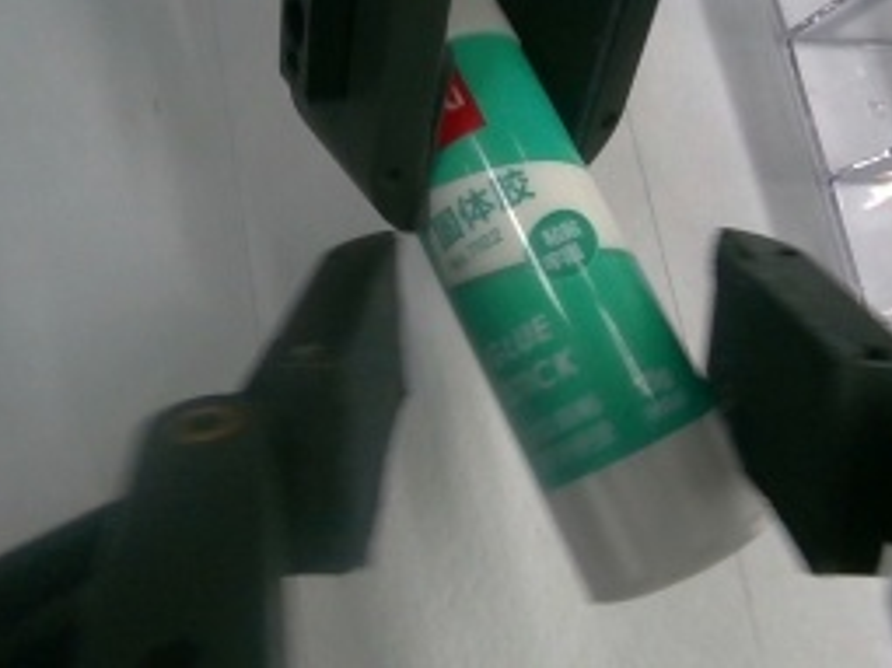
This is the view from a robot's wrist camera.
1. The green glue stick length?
It measures roughly 2.5 inches.
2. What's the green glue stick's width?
0.9 inches, roughly.
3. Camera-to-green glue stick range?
About 3.5 inches from the camera.
